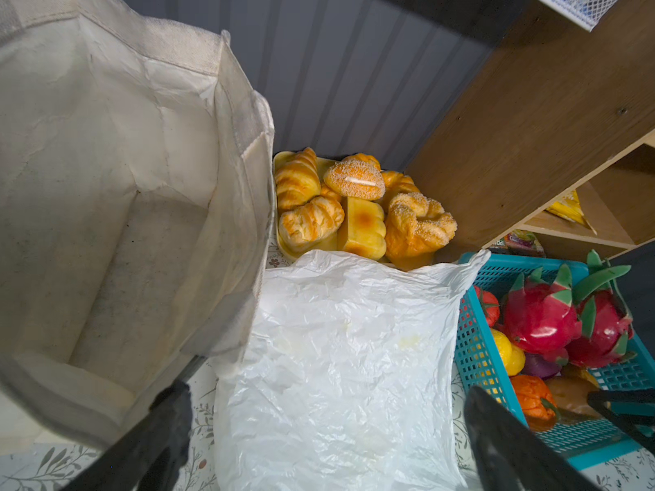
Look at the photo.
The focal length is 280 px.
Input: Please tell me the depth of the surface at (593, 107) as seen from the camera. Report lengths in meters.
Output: 0.318 m
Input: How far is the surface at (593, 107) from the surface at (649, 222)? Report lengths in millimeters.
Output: 331 mm
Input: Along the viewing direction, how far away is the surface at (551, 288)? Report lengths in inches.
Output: 16.2 in
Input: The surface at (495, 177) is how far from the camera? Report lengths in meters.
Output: 0.428 m
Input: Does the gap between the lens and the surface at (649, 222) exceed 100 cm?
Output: No
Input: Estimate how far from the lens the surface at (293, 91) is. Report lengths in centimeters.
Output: 43.4 cm
